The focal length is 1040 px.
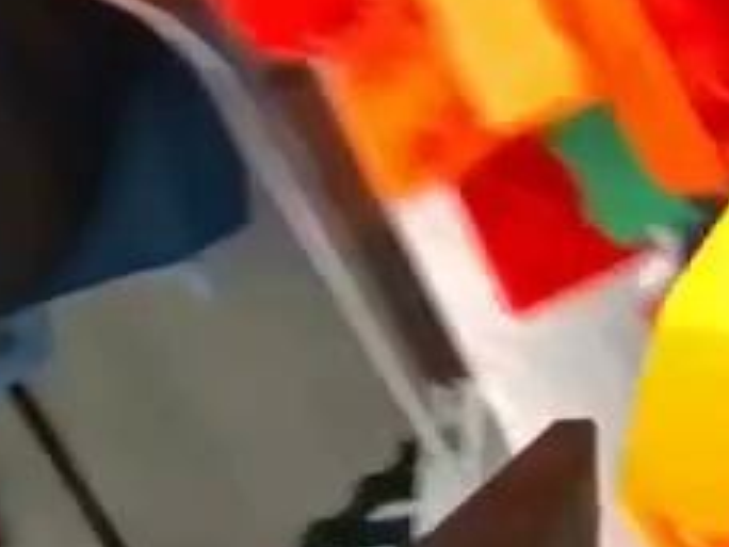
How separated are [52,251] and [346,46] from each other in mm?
650

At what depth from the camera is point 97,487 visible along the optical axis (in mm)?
2030

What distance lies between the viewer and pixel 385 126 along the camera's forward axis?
203mm

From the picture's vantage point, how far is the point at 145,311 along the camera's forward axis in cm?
174.9

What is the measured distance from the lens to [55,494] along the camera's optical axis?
206.2 centimetres

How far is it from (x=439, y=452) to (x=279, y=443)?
4.606ft

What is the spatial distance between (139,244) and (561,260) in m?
0.660

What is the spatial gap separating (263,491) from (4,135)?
1133 millimetres

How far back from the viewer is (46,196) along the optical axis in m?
0.770

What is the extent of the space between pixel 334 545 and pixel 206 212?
36.1 centimetres

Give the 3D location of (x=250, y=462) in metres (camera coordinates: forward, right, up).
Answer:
(1.754, -0.171, -0.304)

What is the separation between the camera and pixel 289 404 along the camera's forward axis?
1645mm

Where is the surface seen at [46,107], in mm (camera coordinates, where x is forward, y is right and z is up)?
(716, -192, 104)

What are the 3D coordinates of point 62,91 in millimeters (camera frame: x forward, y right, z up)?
(714, -182, 114)

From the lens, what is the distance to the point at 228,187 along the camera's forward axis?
2.681 ft

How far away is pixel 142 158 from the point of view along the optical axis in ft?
2.595

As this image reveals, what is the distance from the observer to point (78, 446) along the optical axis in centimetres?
200.8

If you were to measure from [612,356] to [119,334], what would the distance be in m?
1.592
